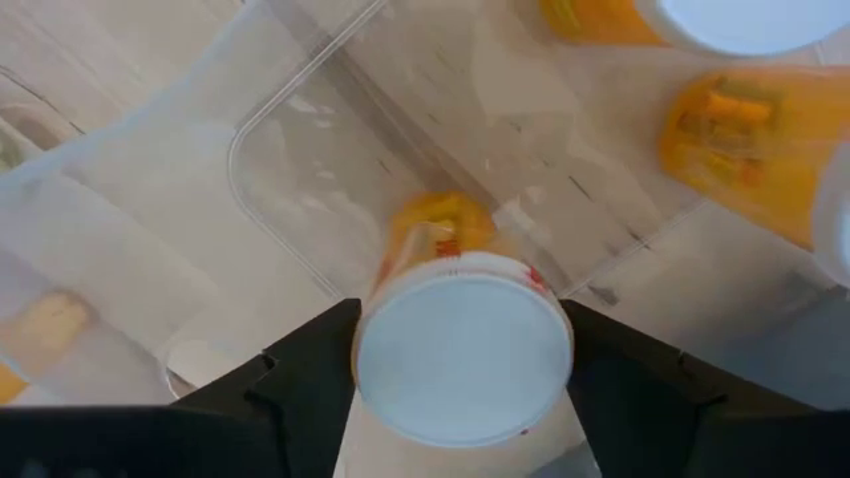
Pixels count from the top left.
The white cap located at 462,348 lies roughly 0.023 m from the fingertips.
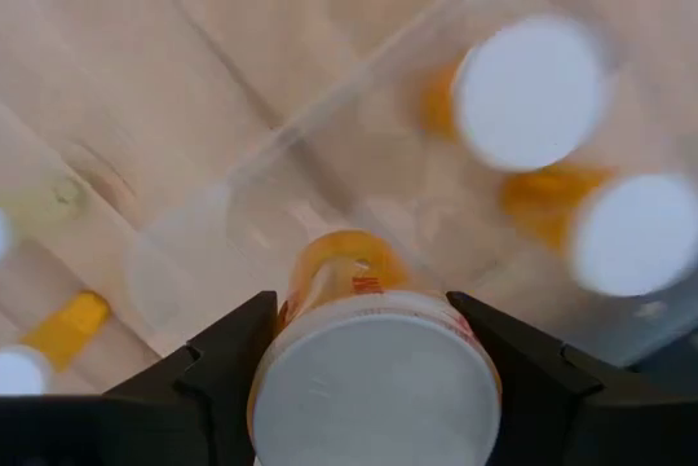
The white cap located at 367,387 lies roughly 0.037 m from the fingertips.
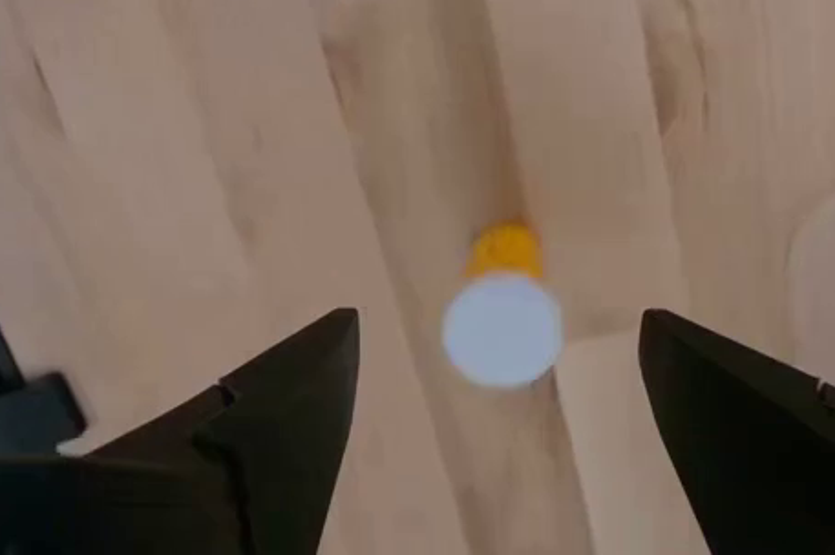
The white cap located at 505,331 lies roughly 0.020 m from the fingertips.
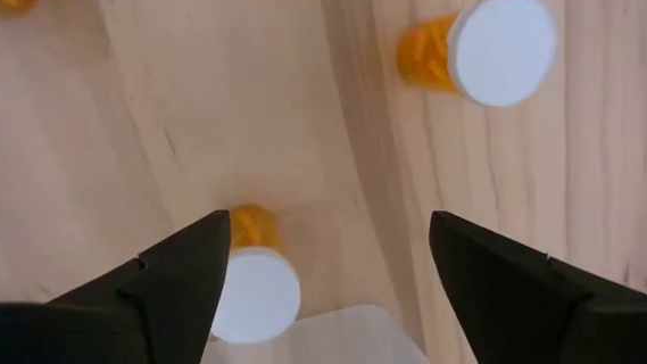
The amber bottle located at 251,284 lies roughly 0.073 m from the fingertips.
